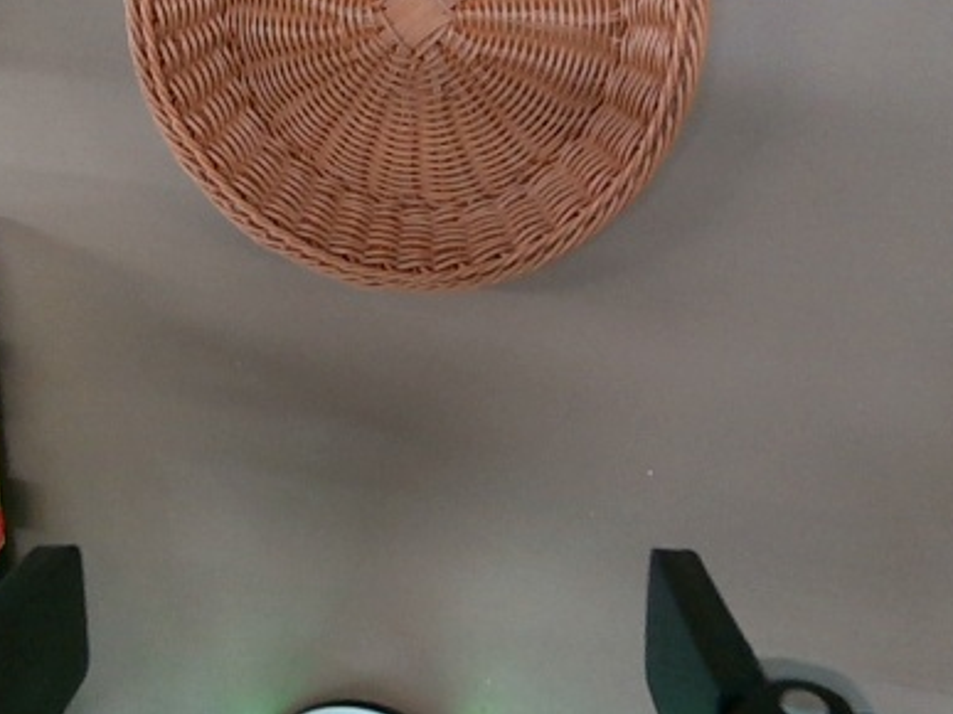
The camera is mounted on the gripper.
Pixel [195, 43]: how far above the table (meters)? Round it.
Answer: 0.03 meters
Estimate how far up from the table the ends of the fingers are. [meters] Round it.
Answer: 0.40 meters
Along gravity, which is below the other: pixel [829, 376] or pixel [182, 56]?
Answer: pixel [829, 376]
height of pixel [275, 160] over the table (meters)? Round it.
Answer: 0.02 meters
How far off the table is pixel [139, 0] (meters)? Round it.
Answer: 0.05 meters
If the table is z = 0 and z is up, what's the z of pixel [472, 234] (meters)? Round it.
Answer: 0.03 meters
